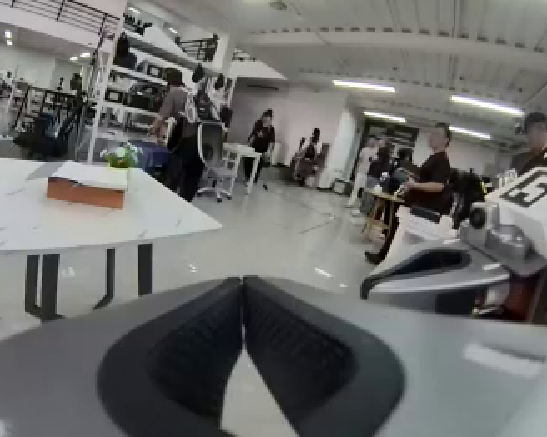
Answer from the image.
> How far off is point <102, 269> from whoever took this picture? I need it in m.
about 1.44 meters
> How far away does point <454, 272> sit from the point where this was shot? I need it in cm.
about 18 centimeters
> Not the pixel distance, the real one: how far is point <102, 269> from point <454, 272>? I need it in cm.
about 180 centimeters
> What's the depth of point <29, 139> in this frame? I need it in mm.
about 1758 millimeters
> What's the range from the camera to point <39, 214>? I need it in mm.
about 500 millimeters
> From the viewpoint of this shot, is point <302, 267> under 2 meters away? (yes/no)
no
